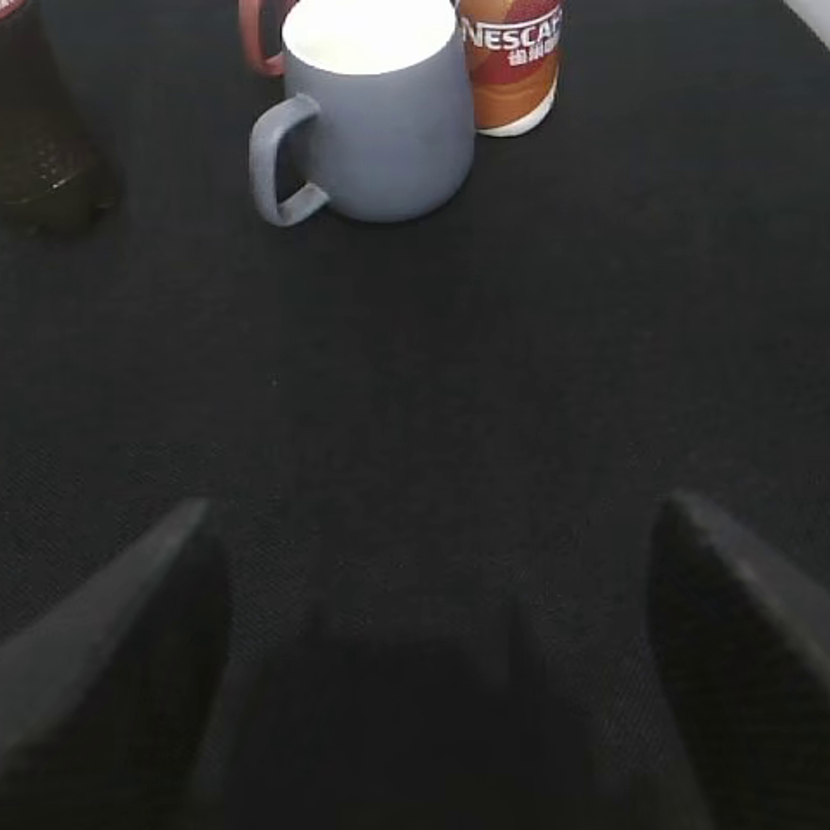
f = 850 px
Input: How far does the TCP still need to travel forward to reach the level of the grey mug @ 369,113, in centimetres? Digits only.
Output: 20.5
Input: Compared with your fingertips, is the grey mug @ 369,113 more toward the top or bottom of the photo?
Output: top
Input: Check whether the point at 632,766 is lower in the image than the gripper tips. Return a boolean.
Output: true
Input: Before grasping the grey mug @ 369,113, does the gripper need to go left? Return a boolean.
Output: true
